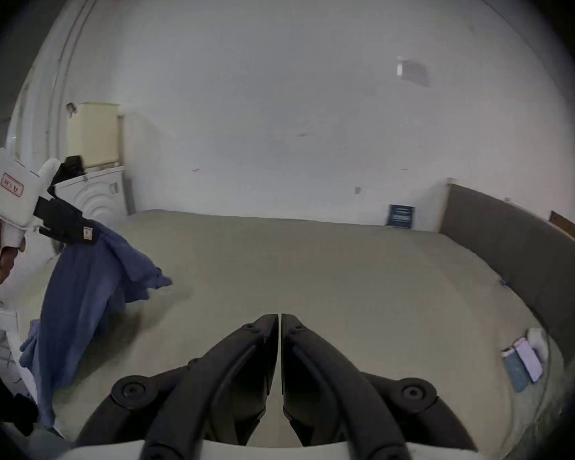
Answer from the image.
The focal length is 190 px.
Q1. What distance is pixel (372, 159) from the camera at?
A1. From the viewpoint of this photo, pixel (372, 159) is 93.9 centimetres away.

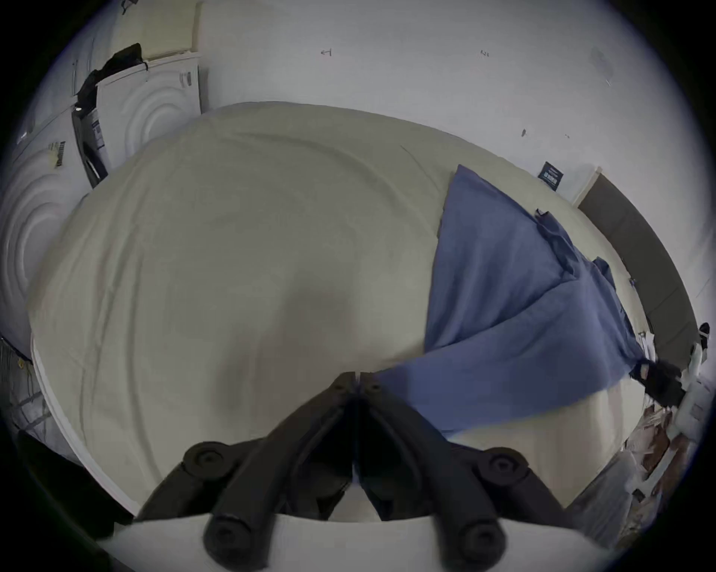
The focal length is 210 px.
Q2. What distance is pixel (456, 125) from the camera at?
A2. From the viewpoint of this photo, pixel (456, 125) is 69.9 centimetres away.

